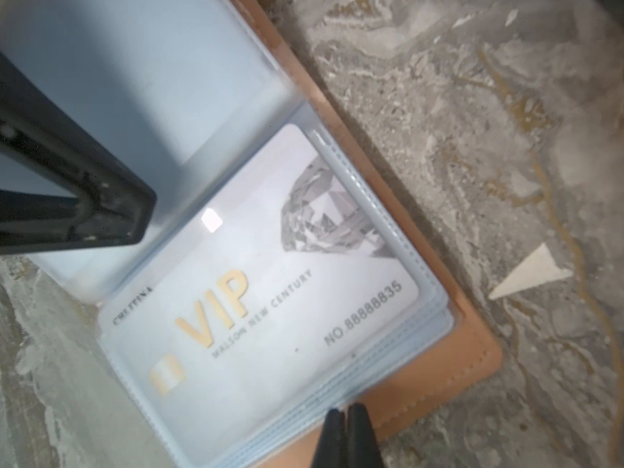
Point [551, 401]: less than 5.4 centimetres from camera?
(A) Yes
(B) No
(B) No
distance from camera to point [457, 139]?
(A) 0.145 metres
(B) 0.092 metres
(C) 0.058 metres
(B) 0.092 metres
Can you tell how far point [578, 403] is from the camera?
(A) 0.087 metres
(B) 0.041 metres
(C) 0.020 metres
(A) 0.087 metres
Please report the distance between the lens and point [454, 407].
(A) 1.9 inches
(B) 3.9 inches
(B) 3.9 inches
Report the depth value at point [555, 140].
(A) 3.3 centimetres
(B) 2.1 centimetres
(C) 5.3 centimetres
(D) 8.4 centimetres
(D) 8.4 centimetres
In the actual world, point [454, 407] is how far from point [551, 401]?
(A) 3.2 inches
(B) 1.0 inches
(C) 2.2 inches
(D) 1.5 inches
(B) 1.0 inches
